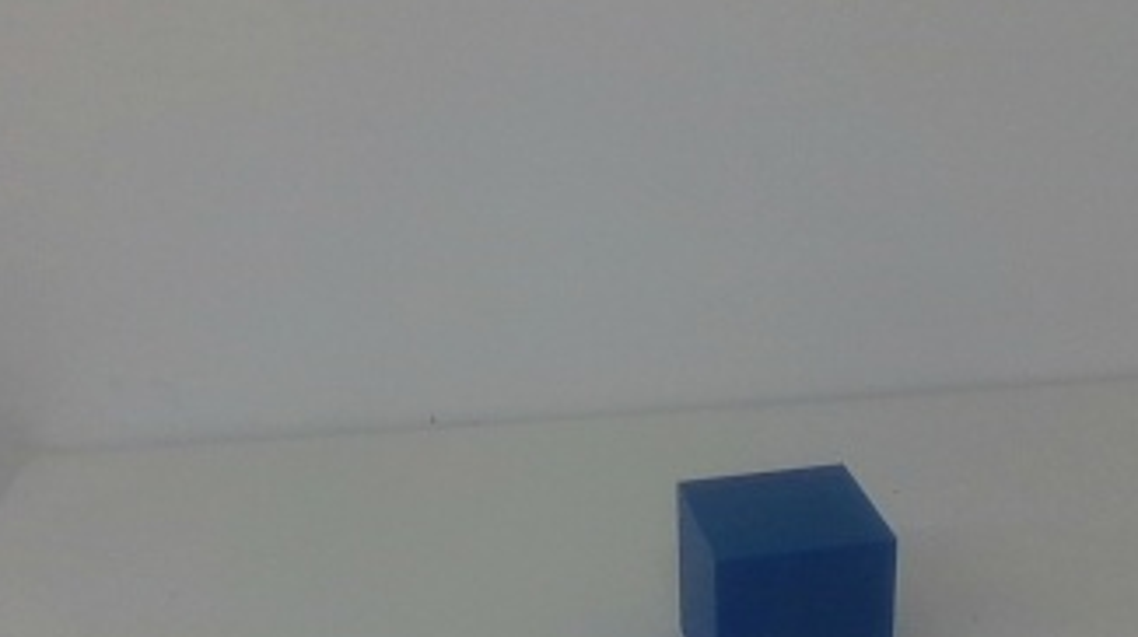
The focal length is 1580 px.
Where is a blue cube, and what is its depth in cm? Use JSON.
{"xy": [782, 589], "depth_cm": 42.5}
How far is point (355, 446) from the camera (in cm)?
64.7
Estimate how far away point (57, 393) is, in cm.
65.1
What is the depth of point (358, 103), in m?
0.596
